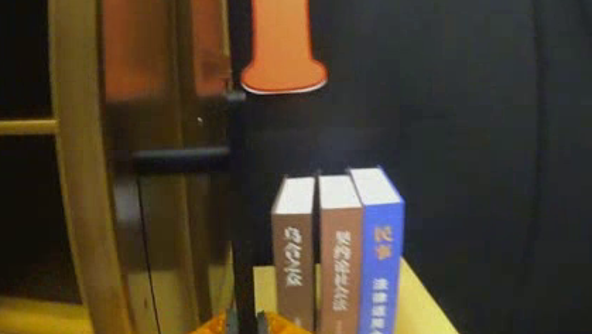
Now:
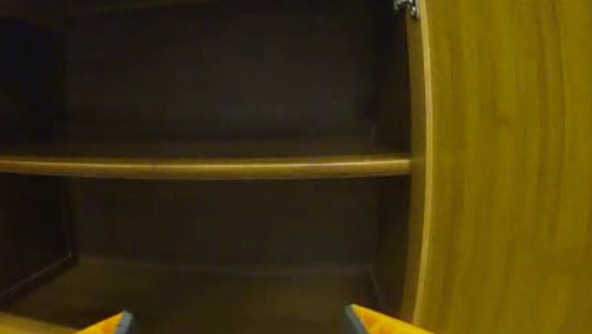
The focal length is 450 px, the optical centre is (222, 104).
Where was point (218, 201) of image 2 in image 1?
hidden
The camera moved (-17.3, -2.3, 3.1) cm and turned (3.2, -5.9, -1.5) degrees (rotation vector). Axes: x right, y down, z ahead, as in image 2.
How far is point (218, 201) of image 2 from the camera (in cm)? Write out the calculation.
Same point in image 1: hidden, so can't triangulate
Depth ≈ 80.1 cm
